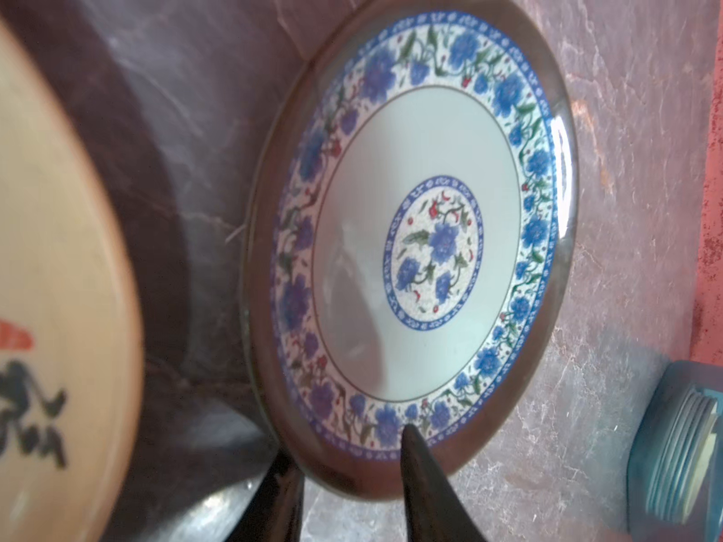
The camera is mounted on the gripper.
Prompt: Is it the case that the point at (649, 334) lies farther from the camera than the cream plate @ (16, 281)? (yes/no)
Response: Yes

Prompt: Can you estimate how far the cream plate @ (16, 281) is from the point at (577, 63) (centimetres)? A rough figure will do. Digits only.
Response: 22

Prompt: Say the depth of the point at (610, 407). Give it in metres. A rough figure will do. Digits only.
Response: 0.32

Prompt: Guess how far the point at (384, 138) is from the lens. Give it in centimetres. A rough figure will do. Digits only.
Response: 9

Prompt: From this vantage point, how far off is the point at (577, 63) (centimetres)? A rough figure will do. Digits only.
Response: 16

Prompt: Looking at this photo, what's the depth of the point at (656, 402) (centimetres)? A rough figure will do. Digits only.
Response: 44

